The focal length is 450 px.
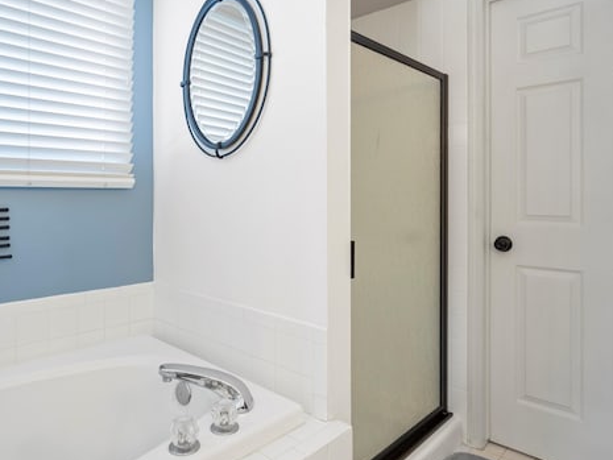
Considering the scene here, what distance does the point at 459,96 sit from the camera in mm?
2140

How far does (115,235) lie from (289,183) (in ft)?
2.91

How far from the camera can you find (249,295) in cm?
158

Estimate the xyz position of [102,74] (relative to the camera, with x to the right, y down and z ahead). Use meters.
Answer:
(-0.84, -0.64, 1.77)

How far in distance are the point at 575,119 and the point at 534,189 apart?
320 mm

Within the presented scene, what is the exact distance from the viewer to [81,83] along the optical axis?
170cm

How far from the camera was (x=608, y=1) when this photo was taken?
186cm

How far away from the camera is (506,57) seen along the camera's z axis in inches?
82.9

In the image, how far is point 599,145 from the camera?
1.90 metres

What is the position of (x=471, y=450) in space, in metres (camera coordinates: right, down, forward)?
(0.72, 0.98, 2.18)

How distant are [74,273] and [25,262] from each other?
7.4 inches

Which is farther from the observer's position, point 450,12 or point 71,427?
point 450,12

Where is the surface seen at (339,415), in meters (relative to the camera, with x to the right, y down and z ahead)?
(0.09, 0.56, 1.42)

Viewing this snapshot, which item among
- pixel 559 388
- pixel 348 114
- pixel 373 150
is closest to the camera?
pixel 348 114

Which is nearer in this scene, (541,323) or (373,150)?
(373,150)

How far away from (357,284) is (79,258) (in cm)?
109

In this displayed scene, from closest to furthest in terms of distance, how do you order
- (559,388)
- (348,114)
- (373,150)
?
(348,114)
(373,150)
(559,388)

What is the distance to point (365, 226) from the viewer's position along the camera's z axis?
165 centimetres

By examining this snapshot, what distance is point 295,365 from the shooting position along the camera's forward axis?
1445mm

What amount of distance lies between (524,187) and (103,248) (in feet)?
6.01

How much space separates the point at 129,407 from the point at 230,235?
702mm

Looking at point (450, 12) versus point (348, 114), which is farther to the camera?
point (450, 12)

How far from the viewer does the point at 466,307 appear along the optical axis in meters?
2.20
